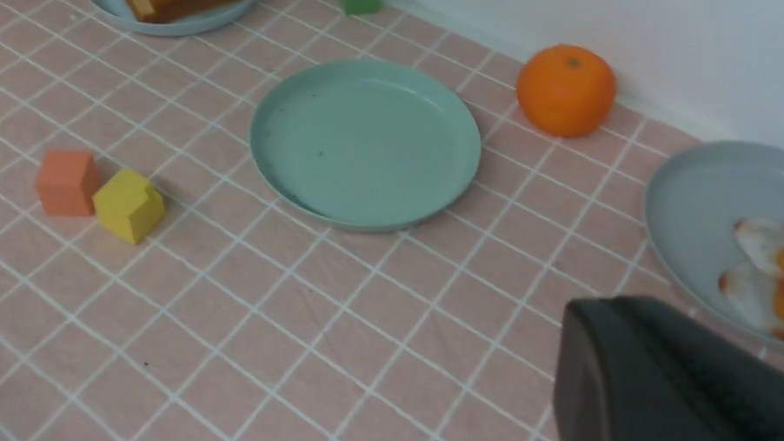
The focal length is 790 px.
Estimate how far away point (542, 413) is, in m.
0.50
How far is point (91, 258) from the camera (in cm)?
58.2
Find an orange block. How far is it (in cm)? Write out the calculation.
Location: (66, 184)
Endpoints: (68, 150), (68, 216)
Size in pixels = 216 - 150 = 66 px
Real size ≈ 5.0 cm
Depth = focal length · real size / size in pixels = 790 · 5.0 / 66 = 59.8 cm
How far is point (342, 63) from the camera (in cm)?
70.3
